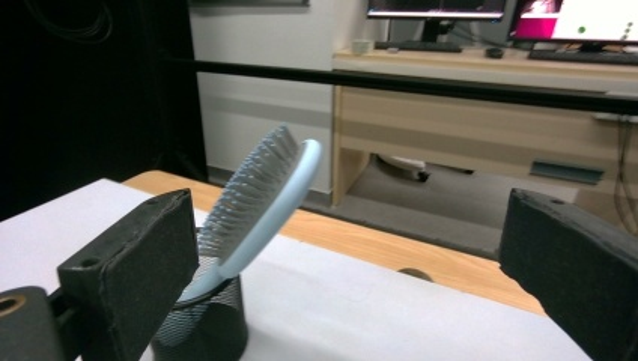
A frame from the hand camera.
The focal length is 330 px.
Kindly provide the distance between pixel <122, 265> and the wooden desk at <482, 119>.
approx. 134.3 cm
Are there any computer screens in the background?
Yes, there are.
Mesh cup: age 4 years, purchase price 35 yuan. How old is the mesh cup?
The mesh cup is 4 years old.
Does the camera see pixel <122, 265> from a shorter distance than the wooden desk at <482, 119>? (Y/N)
Y
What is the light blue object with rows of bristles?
A hairbrush.
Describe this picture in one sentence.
A light blue hairbrush stands in a black mesh cup on a white-topped table between two dark gripper fingers, with a desk and computer monitors in the background.
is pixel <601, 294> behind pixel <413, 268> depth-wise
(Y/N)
N
